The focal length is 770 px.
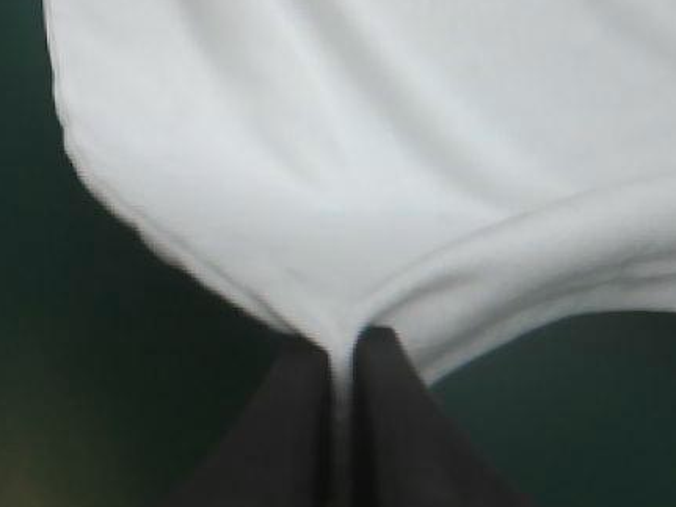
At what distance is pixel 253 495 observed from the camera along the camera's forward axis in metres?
0.076

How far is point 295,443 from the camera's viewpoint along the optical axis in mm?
86

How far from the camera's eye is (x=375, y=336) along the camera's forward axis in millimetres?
115

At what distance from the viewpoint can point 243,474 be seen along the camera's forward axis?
80mm

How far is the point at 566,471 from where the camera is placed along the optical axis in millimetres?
305

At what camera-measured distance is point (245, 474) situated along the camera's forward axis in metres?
0.080

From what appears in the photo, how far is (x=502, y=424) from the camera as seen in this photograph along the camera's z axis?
11.85 inches

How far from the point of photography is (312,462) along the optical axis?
0.280ft

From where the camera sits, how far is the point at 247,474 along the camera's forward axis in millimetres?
80
